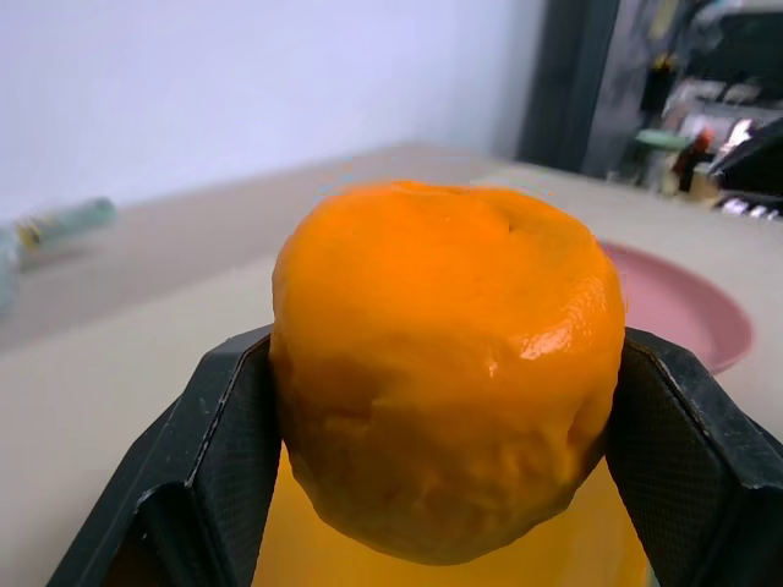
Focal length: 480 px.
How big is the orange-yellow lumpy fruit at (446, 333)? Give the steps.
Real span: about 6.5 cm
Edge pixels: (428, 563), (458, 187)
Span in pixels = sqrt((458 - 428)^2 + (563 - 187)^2) = 377 px
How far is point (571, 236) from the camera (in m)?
0.080
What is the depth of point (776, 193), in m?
0.146
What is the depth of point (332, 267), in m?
0.071
